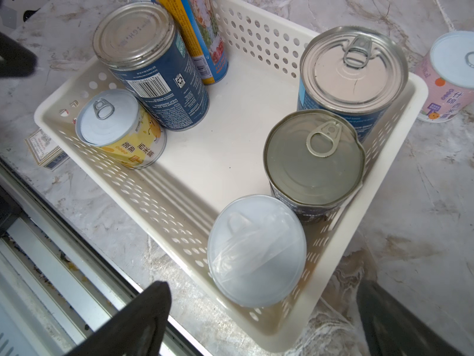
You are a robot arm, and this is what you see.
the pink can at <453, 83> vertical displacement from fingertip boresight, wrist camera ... Up by 76 mm.
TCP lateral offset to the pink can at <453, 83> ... Right by 198 mm.
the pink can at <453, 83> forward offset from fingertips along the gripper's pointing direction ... 170 mm.
